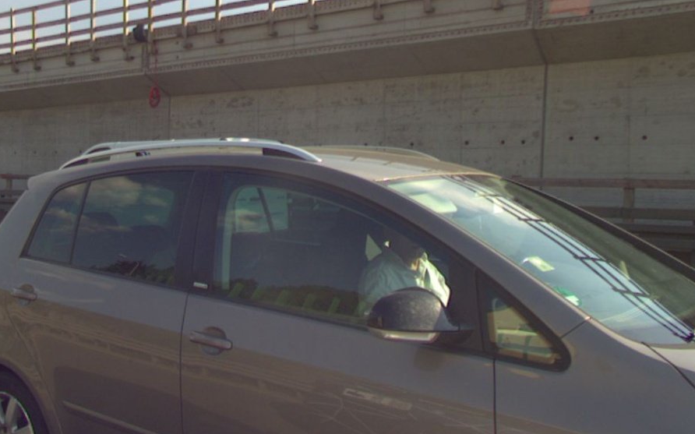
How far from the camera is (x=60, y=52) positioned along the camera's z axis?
853 inches

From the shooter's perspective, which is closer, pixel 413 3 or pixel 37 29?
pixel 413 3

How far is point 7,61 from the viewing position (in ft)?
75.6

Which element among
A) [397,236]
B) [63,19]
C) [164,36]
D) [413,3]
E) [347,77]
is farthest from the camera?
[63,19]

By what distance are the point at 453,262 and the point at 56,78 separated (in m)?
20.7

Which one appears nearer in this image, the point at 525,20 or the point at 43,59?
the point at 525,20

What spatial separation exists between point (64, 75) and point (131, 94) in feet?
7.70

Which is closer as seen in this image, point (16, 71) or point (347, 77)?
point (347, 77)

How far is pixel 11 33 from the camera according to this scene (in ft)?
74.1

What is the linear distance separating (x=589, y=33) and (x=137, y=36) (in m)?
10.9

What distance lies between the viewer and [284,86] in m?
18.8

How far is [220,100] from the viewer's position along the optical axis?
65.4 ft

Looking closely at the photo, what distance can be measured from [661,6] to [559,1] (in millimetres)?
1605

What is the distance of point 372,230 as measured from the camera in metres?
3.83

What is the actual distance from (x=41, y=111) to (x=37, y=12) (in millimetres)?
3307

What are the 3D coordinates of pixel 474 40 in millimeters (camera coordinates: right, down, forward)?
(2372, -3309, 15482)

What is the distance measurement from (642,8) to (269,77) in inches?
319

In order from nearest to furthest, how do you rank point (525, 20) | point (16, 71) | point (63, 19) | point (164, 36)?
point (525, 20) < point (164, 36) < point (63, 19) < point (16, 71)

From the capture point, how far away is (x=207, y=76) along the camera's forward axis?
1915cm

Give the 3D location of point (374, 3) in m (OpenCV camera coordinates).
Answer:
(0.53, -4.29, 16.24)

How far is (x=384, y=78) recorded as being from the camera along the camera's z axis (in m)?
17.4

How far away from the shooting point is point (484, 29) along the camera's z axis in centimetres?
1528

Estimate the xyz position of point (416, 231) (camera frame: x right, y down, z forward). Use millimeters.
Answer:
(308, 62, 3797)
